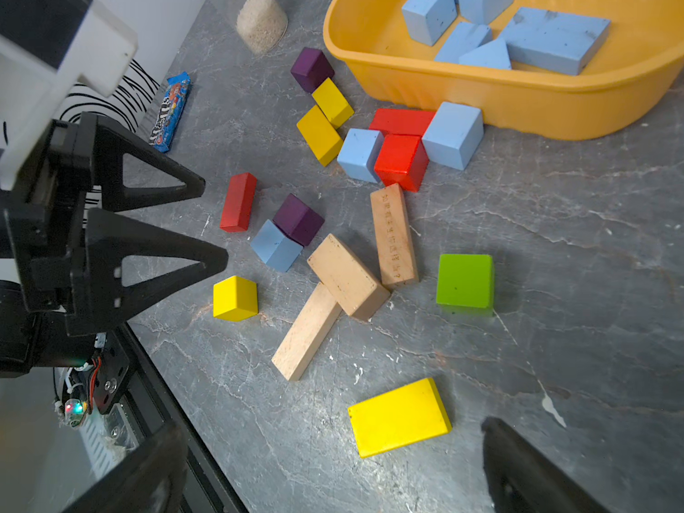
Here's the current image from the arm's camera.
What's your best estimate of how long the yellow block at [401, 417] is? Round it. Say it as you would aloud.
six centimetres

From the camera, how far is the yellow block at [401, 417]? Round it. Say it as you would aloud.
nineteen centimetres

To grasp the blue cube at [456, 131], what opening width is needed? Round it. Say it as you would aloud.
four centimetres

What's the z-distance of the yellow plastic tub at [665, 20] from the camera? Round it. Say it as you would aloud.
nineteen centimetres

